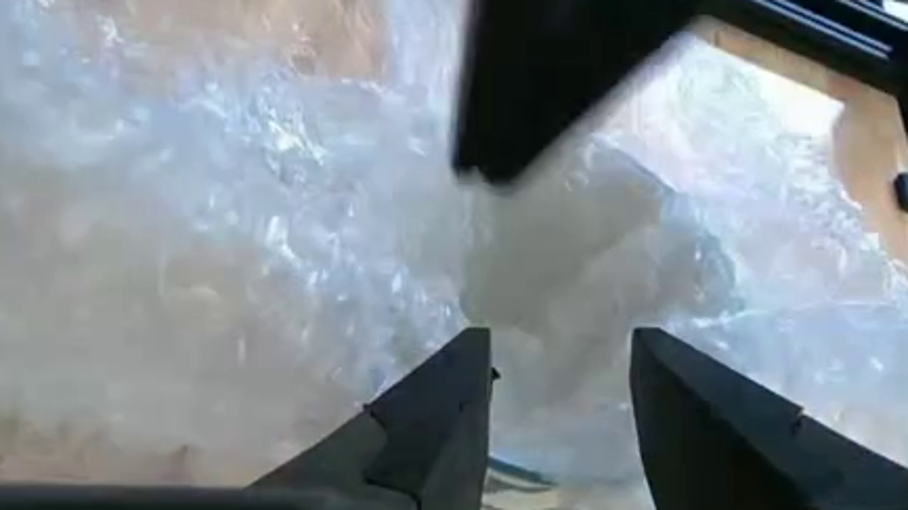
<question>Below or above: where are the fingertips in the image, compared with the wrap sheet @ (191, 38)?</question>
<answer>below</answer>
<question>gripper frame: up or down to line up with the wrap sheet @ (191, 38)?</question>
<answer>up</answer>
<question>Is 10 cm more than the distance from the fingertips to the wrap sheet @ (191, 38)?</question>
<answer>no</answer>
